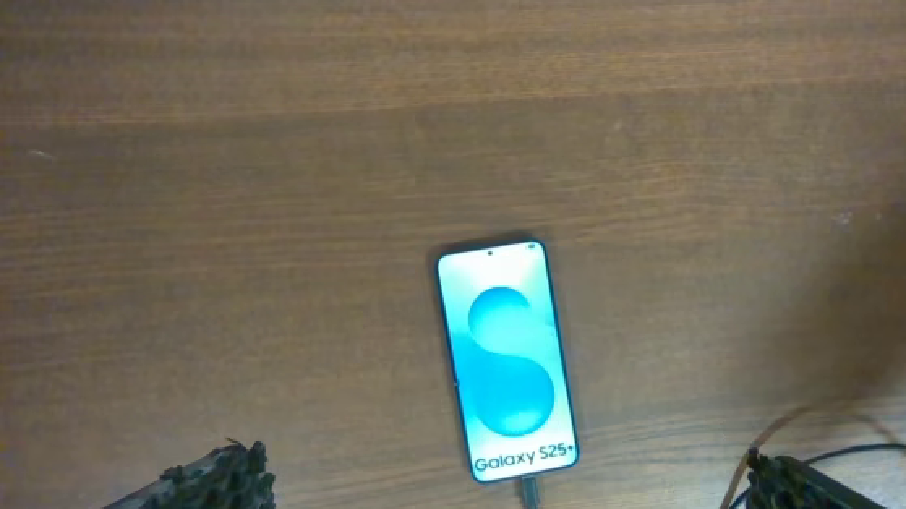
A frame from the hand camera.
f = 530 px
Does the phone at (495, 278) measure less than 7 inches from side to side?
Yes.
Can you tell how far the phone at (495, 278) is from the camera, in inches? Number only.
14.0
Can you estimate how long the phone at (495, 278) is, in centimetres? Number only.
15.7
